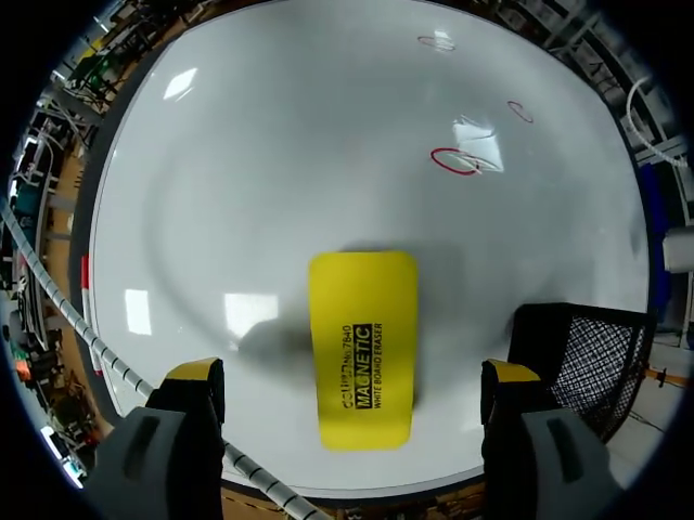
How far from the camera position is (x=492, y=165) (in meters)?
0.131

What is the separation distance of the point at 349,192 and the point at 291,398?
0.131 metres

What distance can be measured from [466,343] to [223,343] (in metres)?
0.154

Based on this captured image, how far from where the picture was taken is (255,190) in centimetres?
12.7

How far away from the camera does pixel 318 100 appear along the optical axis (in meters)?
0.130

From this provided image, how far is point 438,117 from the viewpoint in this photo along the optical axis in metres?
0.131

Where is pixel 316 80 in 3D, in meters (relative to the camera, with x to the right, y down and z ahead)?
(-0.028, -0.141, 0.131)

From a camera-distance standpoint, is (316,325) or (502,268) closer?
(316,325)

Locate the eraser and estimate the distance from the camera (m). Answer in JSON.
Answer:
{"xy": [363, 348], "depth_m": 0.099}

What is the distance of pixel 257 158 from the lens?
12.8 cm

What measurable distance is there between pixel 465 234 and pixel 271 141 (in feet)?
0.454

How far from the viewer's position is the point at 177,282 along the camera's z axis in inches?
4.86

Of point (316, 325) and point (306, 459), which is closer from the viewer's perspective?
point (316, 325)

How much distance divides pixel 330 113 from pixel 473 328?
0.170 m

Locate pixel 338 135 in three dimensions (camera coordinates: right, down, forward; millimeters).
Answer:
(-9, -83, 129)

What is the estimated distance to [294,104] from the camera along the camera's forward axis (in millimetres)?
130

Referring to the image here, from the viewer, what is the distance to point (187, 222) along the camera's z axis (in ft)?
0.410
